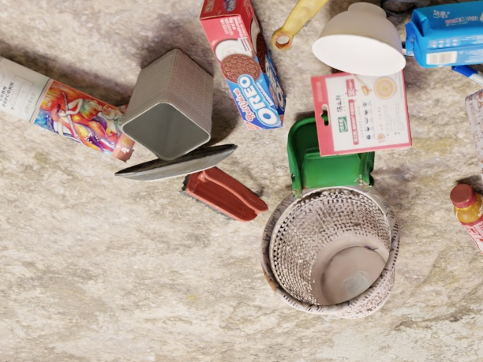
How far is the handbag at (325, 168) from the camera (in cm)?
106.2
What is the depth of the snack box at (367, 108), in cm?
99.9
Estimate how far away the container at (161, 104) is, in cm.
97.7
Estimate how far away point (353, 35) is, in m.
0.88
